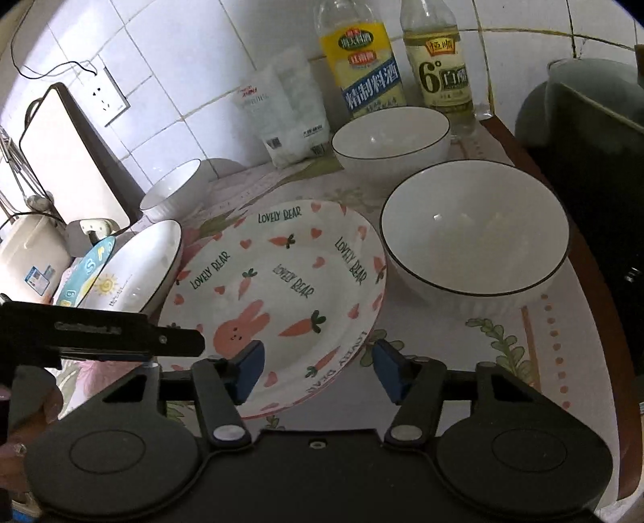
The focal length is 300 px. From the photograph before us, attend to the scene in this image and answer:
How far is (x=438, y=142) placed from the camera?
0.701 ft

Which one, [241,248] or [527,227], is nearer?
[527,227]

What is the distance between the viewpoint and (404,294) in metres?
0.207

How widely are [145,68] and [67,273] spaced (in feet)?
1.687

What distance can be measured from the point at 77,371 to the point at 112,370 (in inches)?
4.28

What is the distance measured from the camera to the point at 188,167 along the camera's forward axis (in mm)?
424

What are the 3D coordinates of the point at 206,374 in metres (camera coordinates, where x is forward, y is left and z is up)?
(0.083, 0.034, -0.029)

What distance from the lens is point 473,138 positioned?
0.964ft

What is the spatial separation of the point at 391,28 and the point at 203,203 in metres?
0.360

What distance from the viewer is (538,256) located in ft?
0.458

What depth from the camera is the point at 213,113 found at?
0.385 metres

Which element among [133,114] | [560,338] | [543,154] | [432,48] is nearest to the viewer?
[560,338]

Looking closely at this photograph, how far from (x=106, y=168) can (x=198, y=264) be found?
0.379 meters

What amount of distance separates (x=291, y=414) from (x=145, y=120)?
1.621 feet

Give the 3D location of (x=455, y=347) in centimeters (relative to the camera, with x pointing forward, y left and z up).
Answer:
(17.0, -8.6, -4.3)

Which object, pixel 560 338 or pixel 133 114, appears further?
pixel 133 114

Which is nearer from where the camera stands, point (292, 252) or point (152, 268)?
point (292, 252)

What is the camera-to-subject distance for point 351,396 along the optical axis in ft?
0.577

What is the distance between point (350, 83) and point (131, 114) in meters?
0.372

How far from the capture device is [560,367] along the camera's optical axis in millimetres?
132

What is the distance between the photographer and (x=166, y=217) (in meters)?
0.378

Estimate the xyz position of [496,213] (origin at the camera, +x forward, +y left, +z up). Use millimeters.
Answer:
(179, -125, 46)

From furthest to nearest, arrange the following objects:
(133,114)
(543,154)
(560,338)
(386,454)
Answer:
(133,114), (543,154), (560,338), (386,454)
